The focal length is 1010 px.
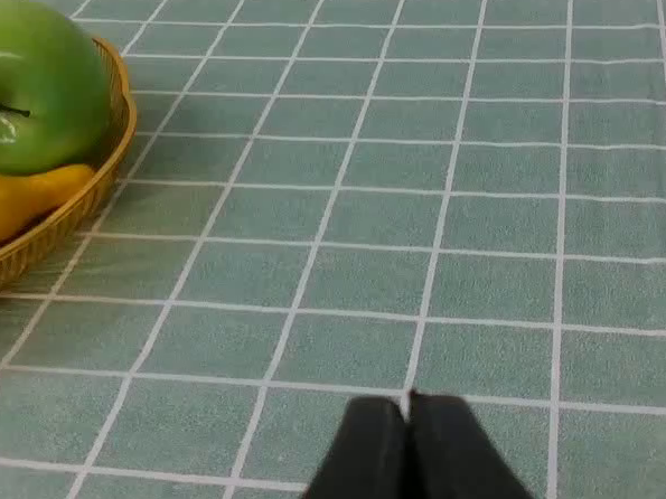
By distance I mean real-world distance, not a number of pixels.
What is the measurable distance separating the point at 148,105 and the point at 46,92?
0.09 meters

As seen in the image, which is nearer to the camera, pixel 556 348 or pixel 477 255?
pixel 556 348

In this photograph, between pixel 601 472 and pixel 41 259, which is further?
pixel 41 259

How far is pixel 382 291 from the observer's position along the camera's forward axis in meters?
0.37

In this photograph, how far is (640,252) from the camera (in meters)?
0.37

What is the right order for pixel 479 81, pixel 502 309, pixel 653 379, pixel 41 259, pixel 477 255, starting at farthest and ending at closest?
pixel 479 81, pixel 41 259, pixel 477 255, pixel 502 309, pixel 653 379

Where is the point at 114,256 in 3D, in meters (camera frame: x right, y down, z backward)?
(-0.086, 0.003, -0.404)

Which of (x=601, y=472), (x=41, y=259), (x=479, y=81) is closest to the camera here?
(x=601, y=472)

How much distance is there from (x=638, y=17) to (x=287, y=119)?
0.635 ft

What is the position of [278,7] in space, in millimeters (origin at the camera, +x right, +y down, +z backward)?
(-31, -137, -569)

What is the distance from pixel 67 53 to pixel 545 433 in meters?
0.24

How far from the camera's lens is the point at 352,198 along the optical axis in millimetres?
416

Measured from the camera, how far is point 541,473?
0.30 m

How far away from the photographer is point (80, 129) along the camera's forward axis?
0.42 meters

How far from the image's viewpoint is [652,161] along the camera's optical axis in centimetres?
41.4

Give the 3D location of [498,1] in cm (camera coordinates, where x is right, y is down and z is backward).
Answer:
(9.0, -13.5, -54.7)

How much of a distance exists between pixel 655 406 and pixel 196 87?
0.944 ft

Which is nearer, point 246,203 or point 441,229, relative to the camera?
point 441,229

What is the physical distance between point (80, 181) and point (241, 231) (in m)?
0.07

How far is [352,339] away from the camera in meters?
0.35

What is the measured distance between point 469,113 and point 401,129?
1.30 inches

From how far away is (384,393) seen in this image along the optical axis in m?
0.33

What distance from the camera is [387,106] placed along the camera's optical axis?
1.547ft
